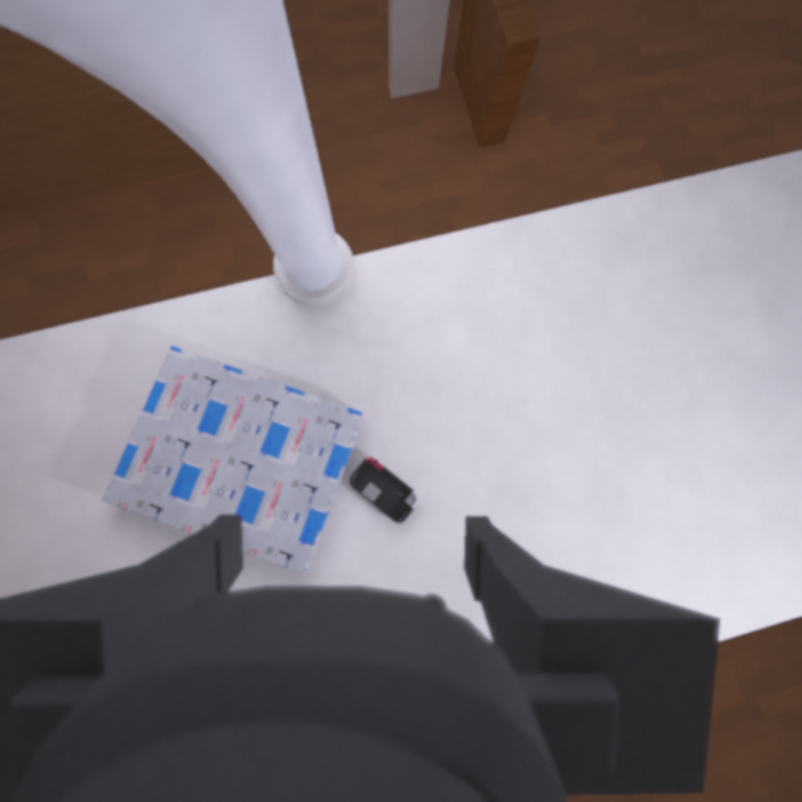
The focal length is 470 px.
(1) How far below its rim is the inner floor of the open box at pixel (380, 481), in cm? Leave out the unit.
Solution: 1.1
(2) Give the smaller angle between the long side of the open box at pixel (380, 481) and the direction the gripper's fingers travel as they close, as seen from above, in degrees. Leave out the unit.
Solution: 38
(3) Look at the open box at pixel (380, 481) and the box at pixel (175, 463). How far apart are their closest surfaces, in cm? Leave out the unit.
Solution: 0.8
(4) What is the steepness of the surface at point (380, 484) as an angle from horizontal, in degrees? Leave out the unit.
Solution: 0
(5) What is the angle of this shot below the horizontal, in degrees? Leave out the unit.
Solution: 81
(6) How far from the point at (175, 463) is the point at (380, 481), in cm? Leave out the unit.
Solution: 21.0
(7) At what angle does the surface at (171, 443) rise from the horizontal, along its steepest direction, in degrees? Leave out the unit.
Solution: 0
